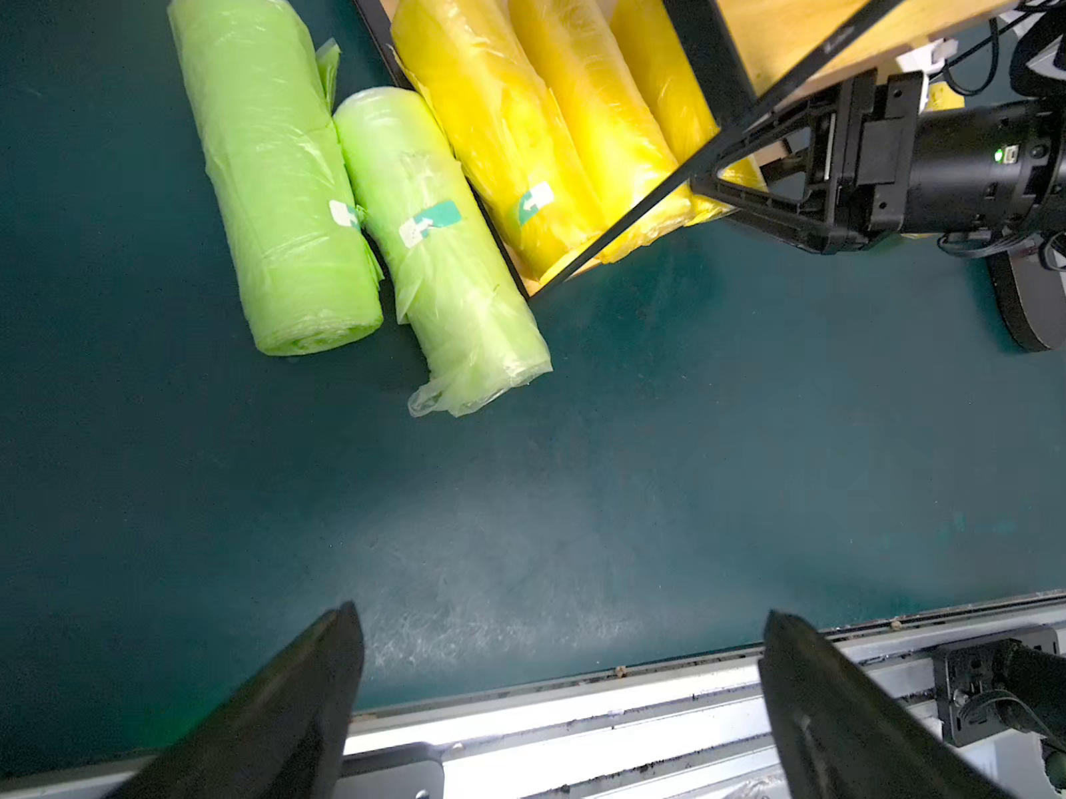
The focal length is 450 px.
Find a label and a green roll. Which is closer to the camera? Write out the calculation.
Label: pixel (434, 218), depth ≈ 19.8 cm
Green roll: pixel (306, 264), depth ≈ 17.5 cm
Depths: 17.5 < 19.8
Closer to the camera: green roll
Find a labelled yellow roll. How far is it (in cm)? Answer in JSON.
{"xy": [492, 104], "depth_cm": 20.6}
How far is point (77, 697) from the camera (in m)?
0.169
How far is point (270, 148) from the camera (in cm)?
17.5
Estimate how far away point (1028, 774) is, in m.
0.383
